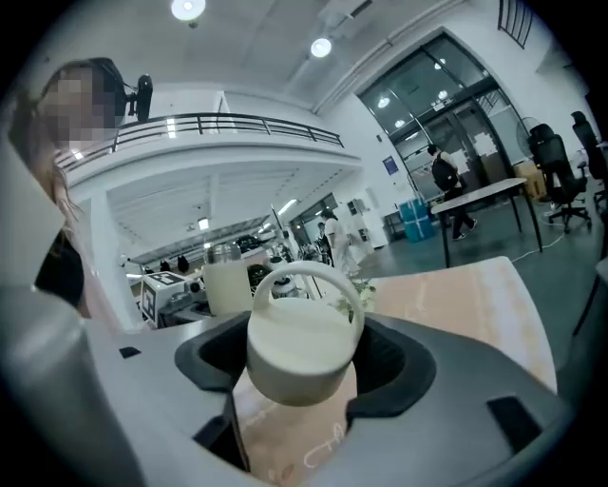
**Question:** The surface at (x=423, y=246) is how far from the camera? (in m) Digits only.
**Answer:** 2.39

**Question:** Estimate depth: the surface at (x=220, y=203). (in m) Digits only.
**Answer:** 3.02

**Question:** How far is the surface at (x=351, y=210) from me, looking through this camera? (in m) Digits only.
**Answer:** 4.30

**Question:** Give the depth of the surface at (x=304, y=116) relative to the camera. (in m) Digits only.
**Answer:** 3.58

**Question:** How far away from the viewer does the surface at (x=389, y=230) sit? (in m) Digits only.
**Answer:** 3.81

